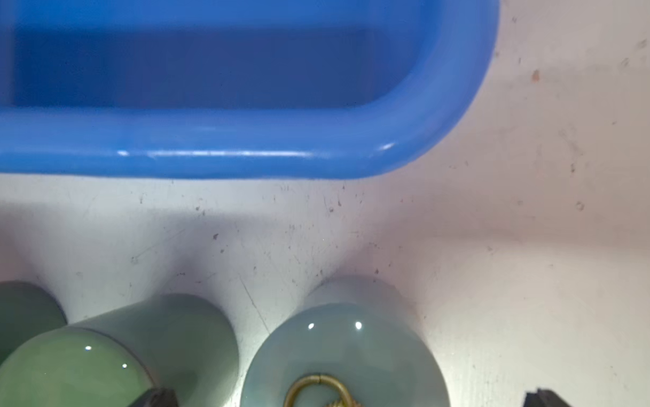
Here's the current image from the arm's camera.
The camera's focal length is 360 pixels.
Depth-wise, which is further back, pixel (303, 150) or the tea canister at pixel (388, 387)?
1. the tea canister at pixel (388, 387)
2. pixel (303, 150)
1
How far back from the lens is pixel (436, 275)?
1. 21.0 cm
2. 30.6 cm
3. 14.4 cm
1
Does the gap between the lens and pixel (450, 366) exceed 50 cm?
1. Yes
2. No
2
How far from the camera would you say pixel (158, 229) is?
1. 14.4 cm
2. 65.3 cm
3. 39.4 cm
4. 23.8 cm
4
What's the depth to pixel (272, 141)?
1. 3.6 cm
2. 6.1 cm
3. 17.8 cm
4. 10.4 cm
4
